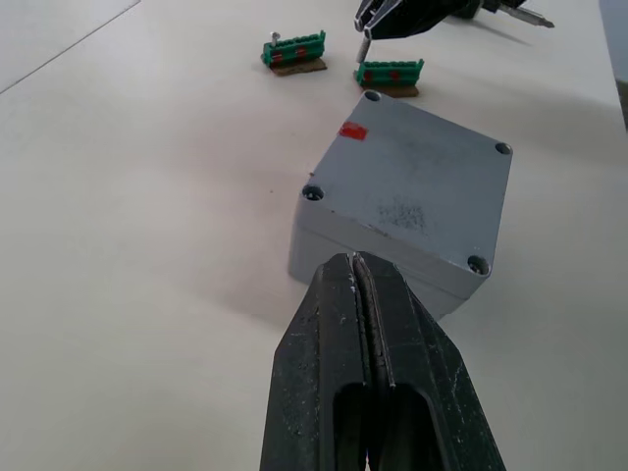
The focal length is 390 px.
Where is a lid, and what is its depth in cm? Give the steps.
Location: (416, 178)
Edges: (332, 145), (501, 214)
Span in pixels = √((501 − 332)² + (214 − 145)²) = 183 px
Real span ≈ 6.7 cm
Depth = focal length × real span / span in pixels = 390 × 6.7 / 183 = 14.3 cm
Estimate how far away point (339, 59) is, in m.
0.28
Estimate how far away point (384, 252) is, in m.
0.13
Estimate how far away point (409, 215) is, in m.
0.13
